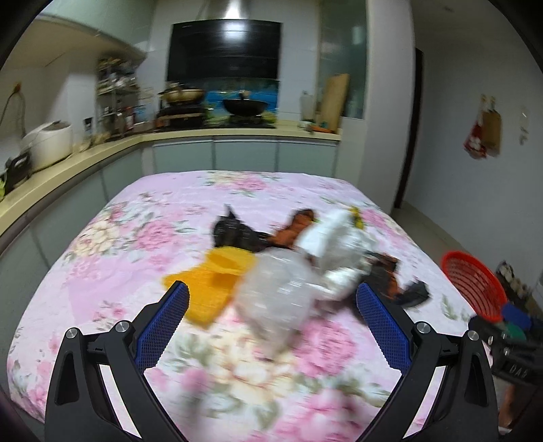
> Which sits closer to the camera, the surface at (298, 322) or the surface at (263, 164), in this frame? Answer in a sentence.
The surface at (298, 322) is nearer the lens.
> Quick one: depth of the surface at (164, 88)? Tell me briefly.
Approximately 121.2 cm.
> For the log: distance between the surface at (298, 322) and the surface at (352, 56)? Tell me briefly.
Looks like 135.6 cm.
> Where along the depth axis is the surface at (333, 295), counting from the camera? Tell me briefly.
About 18.6 cm from the camera.
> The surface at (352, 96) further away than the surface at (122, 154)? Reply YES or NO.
YES
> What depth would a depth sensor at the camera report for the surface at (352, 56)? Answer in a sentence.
The depth is 85.5 cm.
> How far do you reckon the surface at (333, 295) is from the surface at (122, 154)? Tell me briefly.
About 104.0 cm apart.
